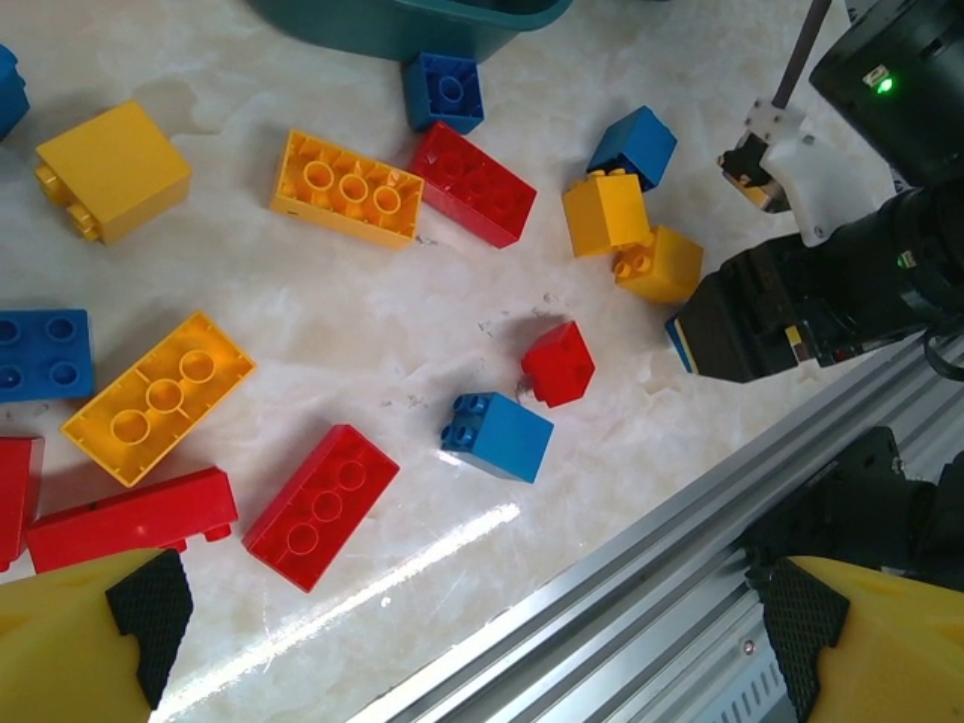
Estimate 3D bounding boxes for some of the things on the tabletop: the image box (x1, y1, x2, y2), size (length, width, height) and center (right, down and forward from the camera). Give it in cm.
- yellow toy brick: [35, 99, 191, 244]; [4.3, 3.5, 3.2]; [-13.9, -6.7, 22.2] cm
- yellow toy brick: [270, 131, 423, 250]; [6.2, 3.6, 2.3]; [-6.2, -7.5, 27.2] cm
- blue toy brick: [441, 393, 554, 482]; [4.5, 3.4, 3.2]; [0.3, 3.8, 29.4] cm
- blue toy brick: [404, 53, 484, 136]; [3.9, 3.6, 2.4]; [-2.1, -13.1, 30.0] cm
- red toy brick: [521, 321, 595, 408]; [4.2, 3.5, 3.4]; [3.9, 0.0, 31.7] cm
- yellow toy brick: [563, 170, 652, 258]; [4.2, 3.3, 3.2]; [6.9, -8.3, 34.4] cm
- blue toy brick: [587, 107, 678, 191]; [4.2, 3.6, 3.1]; [8.6, -12.3, 35.8] cm

